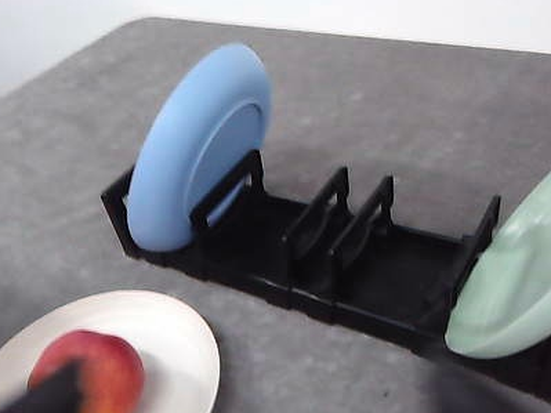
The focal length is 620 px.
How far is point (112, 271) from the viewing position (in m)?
0.602

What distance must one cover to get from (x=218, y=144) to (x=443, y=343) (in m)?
0.233

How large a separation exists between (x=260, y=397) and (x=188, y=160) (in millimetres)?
187

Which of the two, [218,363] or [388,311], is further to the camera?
[388,311]

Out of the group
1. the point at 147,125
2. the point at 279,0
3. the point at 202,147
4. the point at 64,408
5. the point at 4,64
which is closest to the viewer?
the point at 64,408

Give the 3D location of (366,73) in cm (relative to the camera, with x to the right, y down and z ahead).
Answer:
(11.8, -17.2, 82.3)

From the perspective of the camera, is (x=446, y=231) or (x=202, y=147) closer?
(x=202, y=147)

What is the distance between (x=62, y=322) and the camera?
1.739 feet

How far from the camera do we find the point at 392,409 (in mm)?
437

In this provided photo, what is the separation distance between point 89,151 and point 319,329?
429 millimetres

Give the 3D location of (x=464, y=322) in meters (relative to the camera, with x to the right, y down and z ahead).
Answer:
(0.136, 0.084, 0.453)

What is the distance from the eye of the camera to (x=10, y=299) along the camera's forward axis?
0.594 metres

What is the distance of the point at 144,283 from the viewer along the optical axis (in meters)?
0.581

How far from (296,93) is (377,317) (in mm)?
412

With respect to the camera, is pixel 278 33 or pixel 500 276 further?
pixel 278 33

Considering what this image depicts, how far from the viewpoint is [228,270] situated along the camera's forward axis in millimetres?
544

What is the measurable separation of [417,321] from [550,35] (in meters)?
0.477

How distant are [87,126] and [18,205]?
16.7cm

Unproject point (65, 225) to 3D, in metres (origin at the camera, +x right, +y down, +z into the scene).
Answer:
(-0.228, 0.021, 0.672)

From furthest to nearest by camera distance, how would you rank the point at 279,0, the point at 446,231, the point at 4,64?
the point at 4,64 > the point at 279,0 > the point at 446,231

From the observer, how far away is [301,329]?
50.7 cm

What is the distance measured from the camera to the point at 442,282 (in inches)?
19.92

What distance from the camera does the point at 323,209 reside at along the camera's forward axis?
21.76 inches
